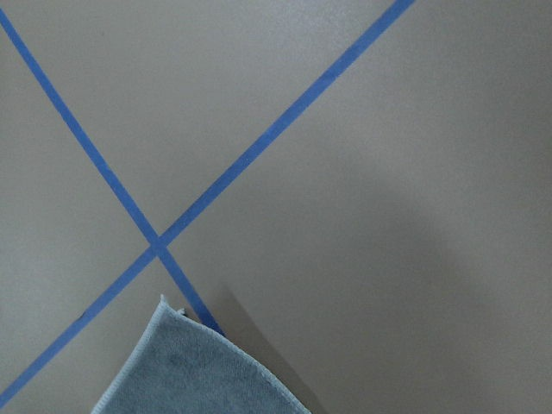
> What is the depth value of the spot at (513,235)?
about 237 millimetres
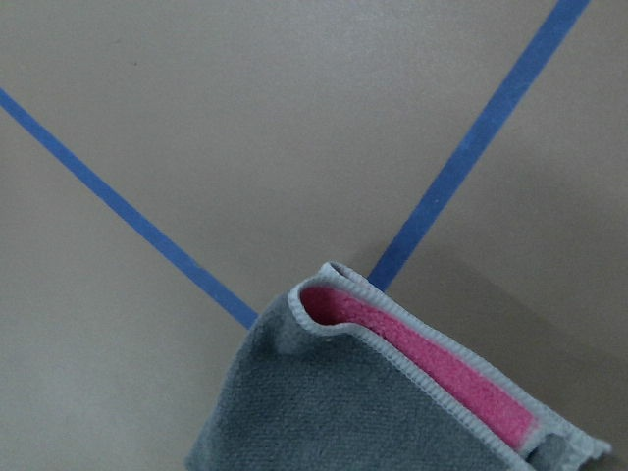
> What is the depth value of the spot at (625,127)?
about 166 millimetres
